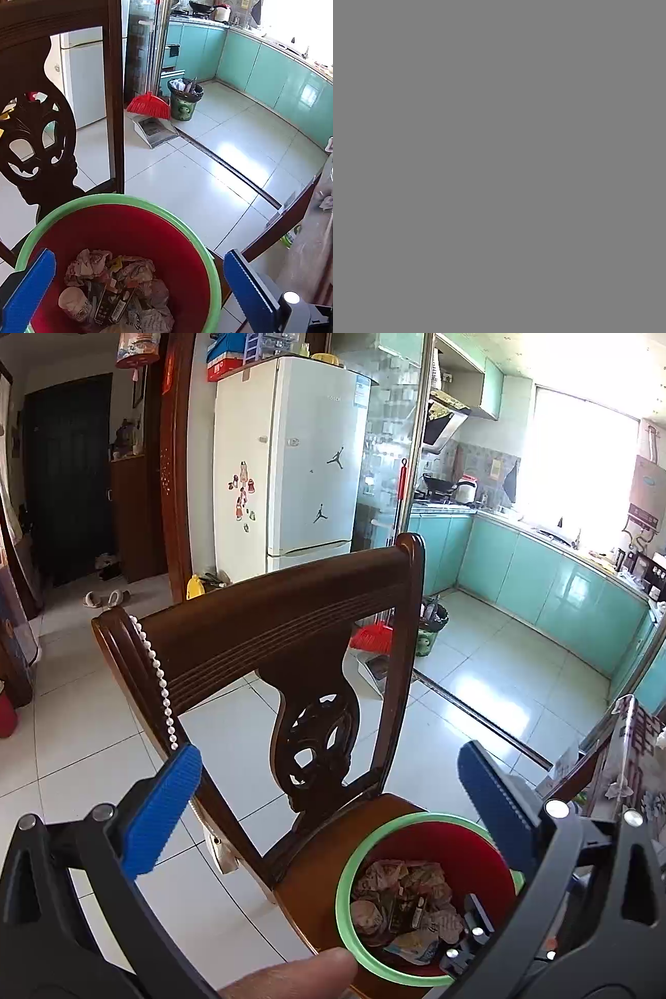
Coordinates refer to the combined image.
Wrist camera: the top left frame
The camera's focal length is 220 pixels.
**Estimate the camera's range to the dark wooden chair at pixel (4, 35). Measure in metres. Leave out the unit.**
0.200

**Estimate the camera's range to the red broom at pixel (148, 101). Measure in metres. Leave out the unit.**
1.408

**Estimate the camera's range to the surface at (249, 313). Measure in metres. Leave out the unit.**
0.073

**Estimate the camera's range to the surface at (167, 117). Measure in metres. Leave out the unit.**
1.537

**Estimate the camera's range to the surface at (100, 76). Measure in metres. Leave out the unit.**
1.323

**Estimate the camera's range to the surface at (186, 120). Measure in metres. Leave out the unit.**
1.738

